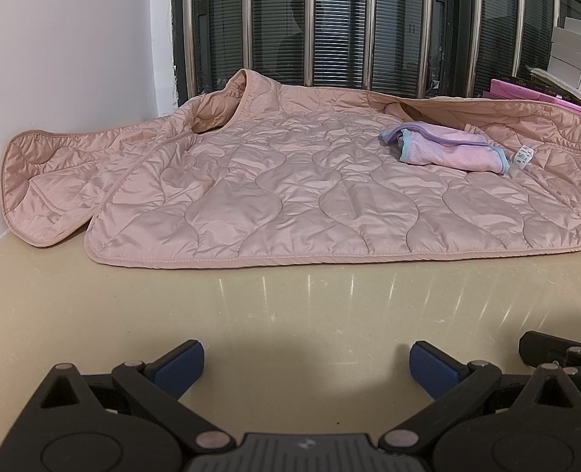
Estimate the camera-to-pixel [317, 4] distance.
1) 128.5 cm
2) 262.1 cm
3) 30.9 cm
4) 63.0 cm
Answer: 4) 63.0 cm
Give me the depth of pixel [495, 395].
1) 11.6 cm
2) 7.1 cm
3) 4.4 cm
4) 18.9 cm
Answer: 2) 7.1 cm
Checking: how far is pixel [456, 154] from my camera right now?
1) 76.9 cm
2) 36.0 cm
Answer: 2) 36.0 cm
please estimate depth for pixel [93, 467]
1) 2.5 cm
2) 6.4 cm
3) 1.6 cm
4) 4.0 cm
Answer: 4) 4.0 cm
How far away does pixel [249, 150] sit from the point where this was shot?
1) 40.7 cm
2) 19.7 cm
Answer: 1) 40.7 cm
